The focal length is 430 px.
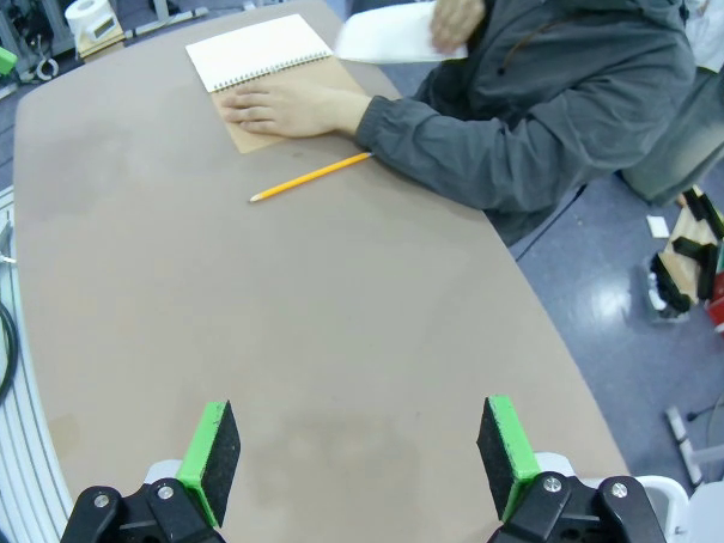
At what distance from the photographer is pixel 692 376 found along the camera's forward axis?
1.491 metres

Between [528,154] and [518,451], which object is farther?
[528,154]

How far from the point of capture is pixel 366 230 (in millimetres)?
519

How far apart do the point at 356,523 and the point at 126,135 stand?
575 mm

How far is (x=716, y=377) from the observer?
59.27 inches

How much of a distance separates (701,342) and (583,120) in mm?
1802

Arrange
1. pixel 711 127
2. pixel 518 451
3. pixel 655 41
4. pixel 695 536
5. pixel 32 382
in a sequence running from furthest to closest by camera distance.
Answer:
pixel 711 127 > pixel 32 382 > pixel 655 41 > pixel 695 536 > pixel 518 451

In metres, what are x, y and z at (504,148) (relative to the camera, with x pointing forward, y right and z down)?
(0.486, 0.169, -0.147)

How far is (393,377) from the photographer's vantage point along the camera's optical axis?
0.450 m

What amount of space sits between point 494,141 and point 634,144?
0.590 feet

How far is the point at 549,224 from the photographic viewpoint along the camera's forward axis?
1.657m

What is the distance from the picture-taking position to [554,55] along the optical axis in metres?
0.466

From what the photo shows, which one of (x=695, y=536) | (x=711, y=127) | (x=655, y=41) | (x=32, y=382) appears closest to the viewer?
(x=695, y=536)

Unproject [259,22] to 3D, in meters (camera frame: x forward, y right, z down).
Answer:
(0.668, -0.181, -0.443)

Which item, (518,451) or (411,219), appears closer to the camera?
(518,451)

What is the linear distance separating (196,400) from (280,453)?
103mm

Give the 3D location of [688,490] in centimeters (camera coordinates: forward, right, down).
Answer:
(127.2, 137.0, 90.0)

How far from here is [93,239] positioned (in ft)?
1.536

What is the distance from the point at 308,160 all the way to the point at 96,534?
522mm

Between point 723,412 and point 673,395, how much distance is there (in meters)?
0.400

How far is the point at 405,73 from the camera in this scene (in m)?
1.858

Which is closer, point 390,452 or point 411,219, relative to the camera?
point 390,452

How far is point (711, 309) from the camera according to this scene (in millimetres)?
1601
